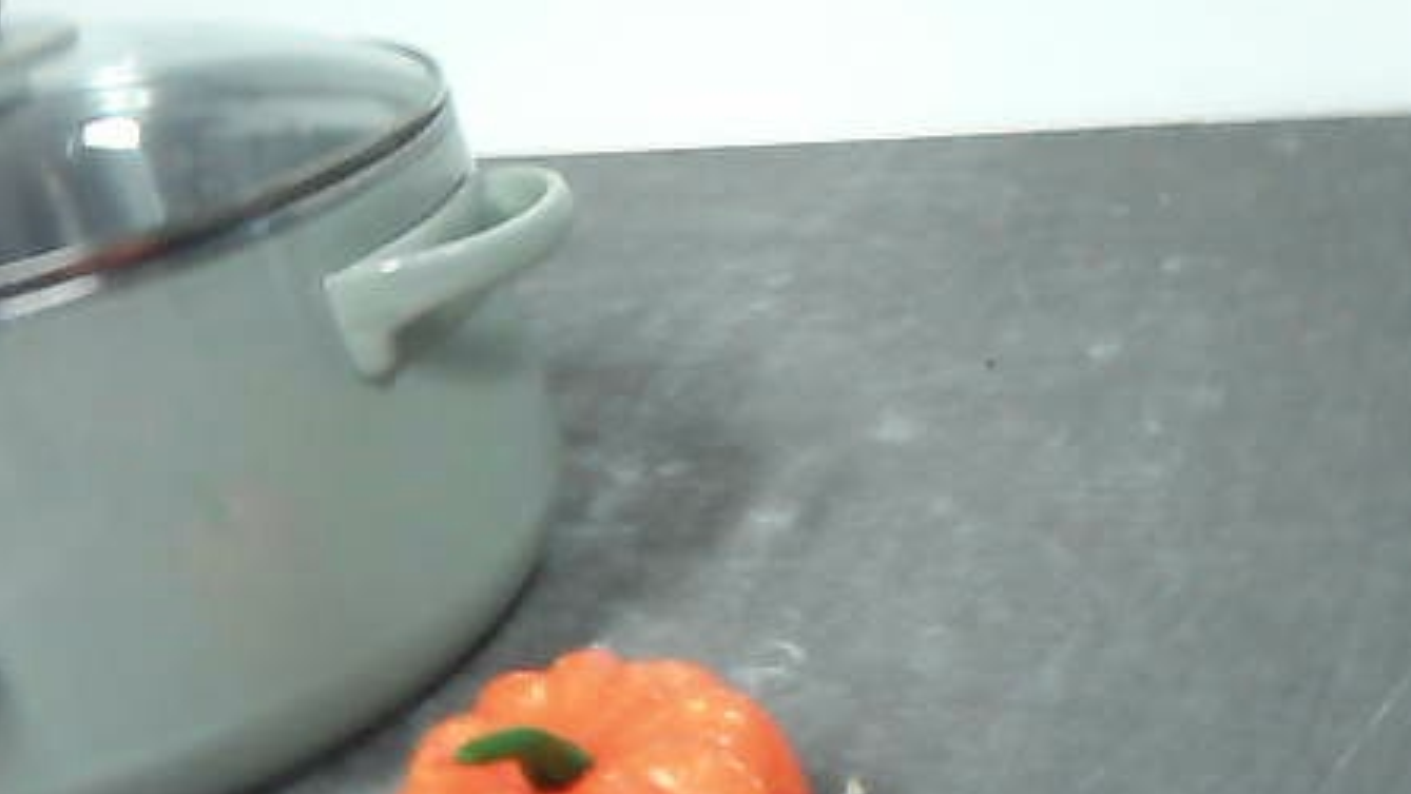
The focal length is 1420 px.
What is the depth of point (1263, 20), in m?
0.707
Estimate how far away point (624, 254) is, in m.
0.674
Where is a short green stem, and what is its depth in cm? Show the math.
Pixel: (526, 754)
Opposite edges: (475, 737), (584, 772)
Size in the image = sqrt((584 - 475)^2 + (772 - 737)^2) = 114 px
Actual size ≈ 2.1 cm
Depth = focal length * actual size / size in the image = 1420 * 2.1 / 114 = 26.2 cm
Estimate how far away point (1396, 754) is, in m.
0.315
